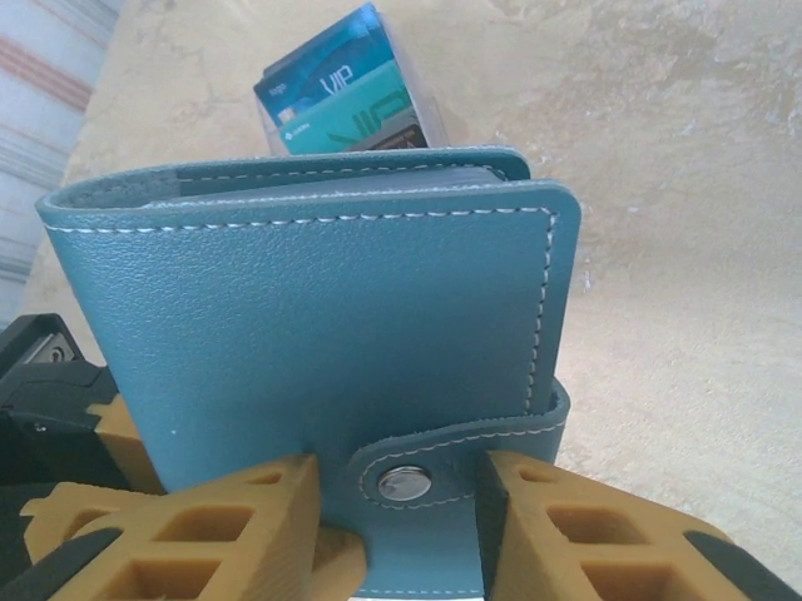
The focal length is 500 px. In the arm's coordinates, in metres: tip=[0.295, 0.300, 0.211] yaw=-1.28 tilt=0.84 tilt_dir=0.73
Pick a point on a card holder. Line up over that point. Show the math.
Card holder: at (355, 309)
Spot straight below the gripper: (401, 475)
Offset right in the picture ≈ 0.007 m (measured parallel to the ground, though from here the point appears left of the landing spot)
Offset up in the picture ≈ 0.025 m
Picture right, in the arm's axes = (cos(yaw), sin(yaw)) = (cos(-1.28), sin(-1.28)) = (0.287, -0.958)
Picture up, in the arm's axes = (-sin(yaw), cos(yaw)) = (0.958, 0.287)
Move = offset right × picture right + offset up × picture up = 0.007 × (0.287, -0.958) + 0.025 × (0.958, 0.287) = (0.026, 0.000) m
New position = tip + move = (0.295, 0.300) + (0.026, 0.000) = (0.321, 0.300) m
Length of the move = √(0.026² + 0.000²) = 0.026 m
Lined up already (within 0.02 m)? 0.026 ≥ 0.02, so no
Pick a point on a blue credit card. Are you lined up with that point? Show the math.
Blue credit card: at (352, 49)
Spot straight below the gripper: (401, 475)
Offset right in the picture ≈ -0.094 m
Offset up in the picture ≈ 0.239 m
Picture right, in the arm's axes = (cos(yaw), sin(yaw)) = (cos(-1.28), sin(-1.28)) = (0.287, -0.958)
Picture up, in the arm's axes = (-sin(yaw), cos(yaw)) = (0.958, 0.287)
Move = offset right × picture right + offset up × picture up = -0.094 × (0.287, -0.958) + 0.239 × (0.958, 0.287) = (0.202, 0.159) m
New position = tip + move = (0.295, 0.300) + (0.202, 0.159) = (0.497, 0.459) m
Length of the move = √(0.202² + 0.159²) = 0.257 m
Lined up (within 0.02 m)? 0.257 ≥ 0.02, so no
